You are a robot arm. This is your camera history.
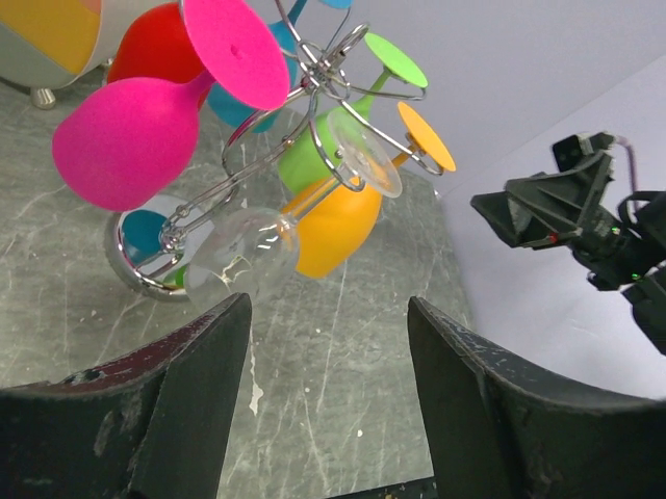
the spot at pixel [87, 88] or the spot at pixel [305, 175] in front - the spot at pixel [305, 175]
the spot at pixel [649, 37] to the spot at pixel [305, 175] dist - 79 centimeters
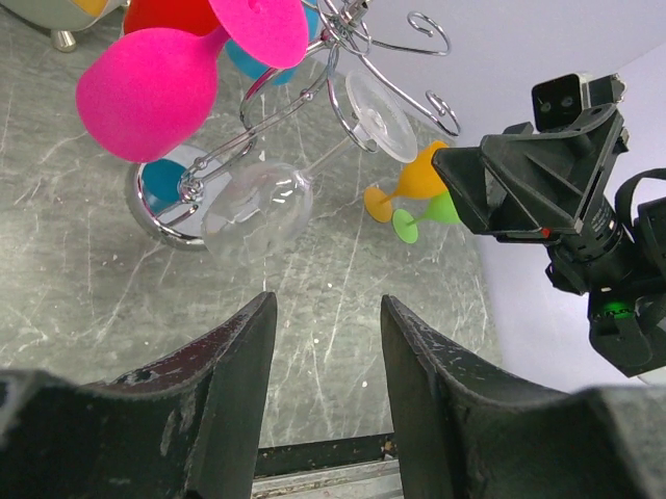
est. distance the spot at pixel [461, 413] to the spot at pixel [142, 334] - 45 centimeters
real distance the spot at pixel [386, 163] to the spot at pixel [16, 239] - 65 centimeters
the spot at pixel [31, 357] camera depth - 37 centimeters
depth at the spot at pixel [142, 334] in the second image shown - 44 centimeters
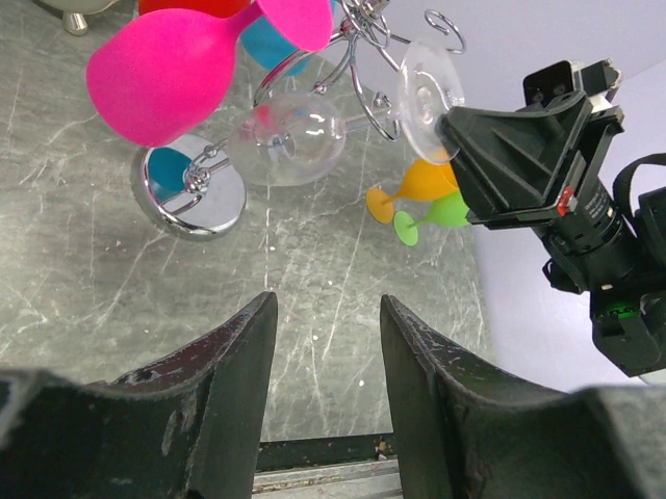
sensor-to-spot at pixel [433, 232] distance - 89 centimeters
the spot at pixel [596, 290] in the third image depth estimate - 32 centimeters
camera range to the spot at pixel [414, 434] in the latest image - 9 centimeters
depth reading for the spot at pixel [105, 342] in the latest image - 41 centimeters
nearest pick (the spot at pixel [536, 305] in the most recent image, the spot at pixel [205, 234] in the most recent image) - the spot at pixel [205, 234] in the most recent image
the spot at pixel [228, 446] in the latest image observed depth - 9 centimeters
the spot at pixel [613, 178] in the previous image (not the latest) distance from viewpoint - 82 centimeters
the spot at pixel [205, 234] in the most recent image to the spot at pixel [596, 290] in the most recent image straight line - 42 centimeters
